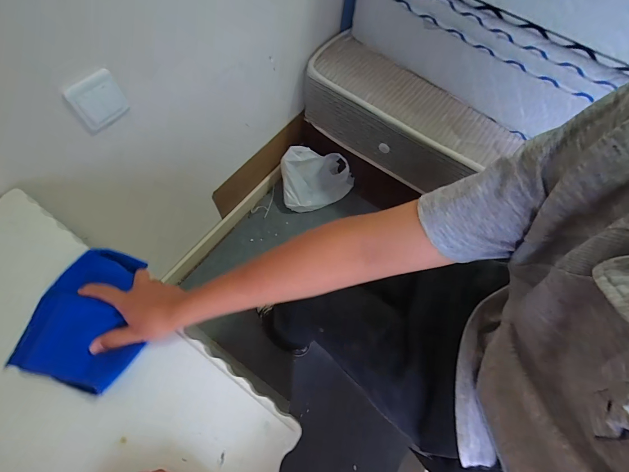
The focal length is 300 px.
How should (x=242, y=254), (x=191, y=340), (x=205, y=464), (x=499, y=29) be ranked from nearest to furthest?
(x=205, y=464) → (x=191, y=340) → (x=499, y=29) → (x=242, y=254)

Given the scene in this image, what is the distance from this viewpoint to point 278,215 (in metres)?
1.186

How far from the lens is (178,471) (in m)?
0.345

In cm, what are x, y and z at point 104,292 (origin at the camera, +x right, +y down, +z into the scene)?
(-28.6, 7.7, 40.6)

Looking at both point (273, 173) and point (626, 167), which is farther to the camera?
point (273, 173)

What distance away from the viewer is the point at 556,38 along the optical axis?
2.298ft

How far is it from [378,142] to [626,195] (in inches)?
33.72

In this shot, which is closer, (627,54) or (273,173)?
(627,54)

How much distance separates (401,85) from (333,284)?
86.6cm

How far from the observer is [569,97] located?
74.8 cm

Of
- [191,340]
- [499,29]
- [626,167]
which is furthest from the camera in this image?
[499,29]

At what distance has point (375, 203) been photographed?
1.253 m

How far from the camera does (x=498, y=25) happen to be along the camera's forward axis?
74.6 cm

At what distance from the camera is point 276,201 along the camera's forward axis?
1277 mm

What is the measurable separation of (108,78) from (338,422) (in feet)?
3.372

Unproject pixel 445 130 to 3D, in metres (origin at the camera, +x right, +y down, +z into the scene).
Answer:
(0.387, -0.311, 0.882)

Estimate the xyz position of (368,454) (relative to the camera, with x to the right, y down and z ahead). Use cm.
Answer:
(15.7, 63.8, 87.1)

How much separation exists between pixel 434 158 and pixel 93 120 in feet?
2.714

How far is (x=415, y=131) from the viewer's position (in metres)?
0.885

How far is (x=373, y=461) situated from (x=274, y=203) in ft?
3.122

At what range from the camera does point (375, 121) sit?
935 mm

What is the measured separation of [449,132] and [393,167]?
0.202 m

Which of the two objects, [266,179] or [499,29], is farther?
[266,179]
